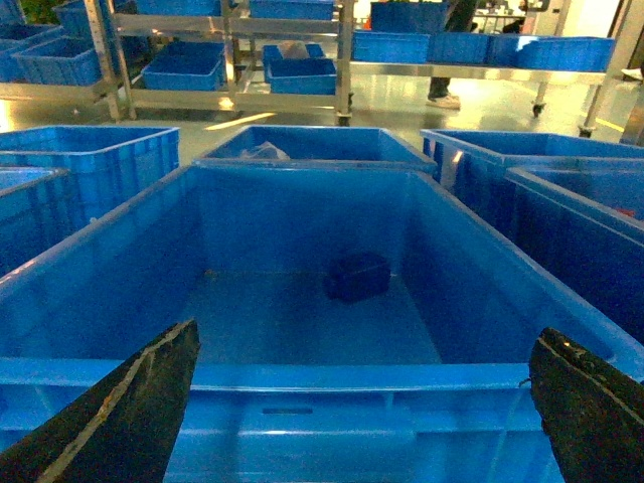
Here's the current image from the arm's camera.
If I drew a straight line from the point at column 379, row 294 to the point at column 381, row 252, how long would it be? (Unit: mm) About 71 mm
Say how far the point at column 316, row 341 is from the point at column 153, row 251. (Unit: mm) About 197 mm
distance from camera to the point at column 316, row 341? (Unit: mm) About 455 mm
